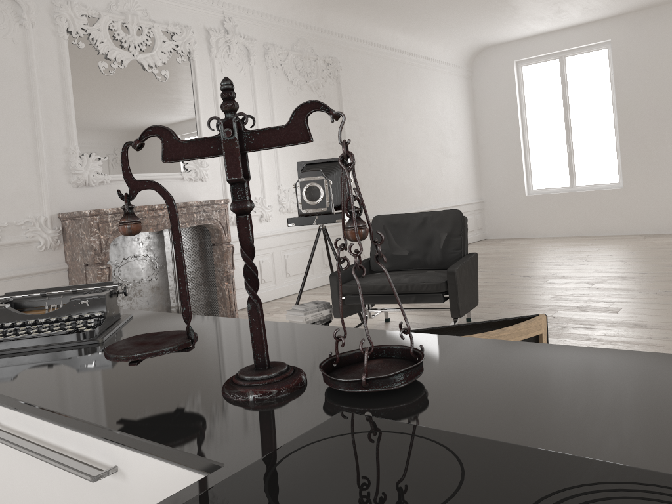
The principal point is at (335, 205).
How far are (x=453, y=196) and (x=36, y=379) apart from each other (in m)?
10.1

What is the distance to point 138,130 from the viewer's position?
5.61 m

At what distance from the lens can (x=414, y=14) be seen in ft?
29.2

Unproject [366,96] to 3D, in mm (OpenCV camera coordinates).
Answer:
(460, -1650, 8748)

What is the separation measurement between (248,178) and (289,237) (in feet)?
20.6

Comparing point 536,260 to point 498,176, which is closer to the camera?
point 536,260

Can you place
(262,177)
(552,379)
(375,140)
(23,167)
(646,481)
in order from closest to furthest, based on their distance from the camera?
(646,481), (552,379), (23,167), (262,177), (375,140)

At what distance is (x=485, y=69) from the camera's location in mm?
11604

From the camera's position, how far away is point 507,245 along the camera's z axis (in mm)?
10376

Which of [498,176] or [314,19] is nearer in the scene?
[314,19]

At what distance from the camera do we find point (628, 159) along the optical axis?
33.3 feet

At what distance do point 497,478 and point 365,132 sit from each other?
8250 millimetres

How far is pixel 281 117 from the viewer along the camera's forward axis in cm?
723

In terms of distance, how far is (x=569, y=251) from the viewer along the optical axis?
8806 millimetres

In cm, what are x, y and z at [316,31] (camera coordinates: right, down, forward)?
(-26, -236, 786)

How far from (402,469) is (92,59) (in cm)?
546

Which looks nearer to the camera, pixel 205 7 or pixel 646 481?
pixel 646 481

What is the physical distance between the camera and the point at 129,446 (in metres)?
0.76

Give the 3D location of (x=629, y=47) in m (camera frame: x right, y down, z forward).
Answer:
(5.06, -2.73, 10.02)

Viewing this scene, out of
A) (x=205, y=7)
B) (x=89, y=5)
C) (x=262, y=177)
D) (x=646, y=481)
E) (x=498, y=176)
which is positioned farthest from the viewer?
(x=498, y=176)

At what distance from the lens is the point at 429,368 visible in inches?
36.0

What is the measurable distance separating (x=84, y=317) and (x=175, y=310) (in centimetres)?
465

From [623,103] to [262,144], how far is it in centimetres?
1070
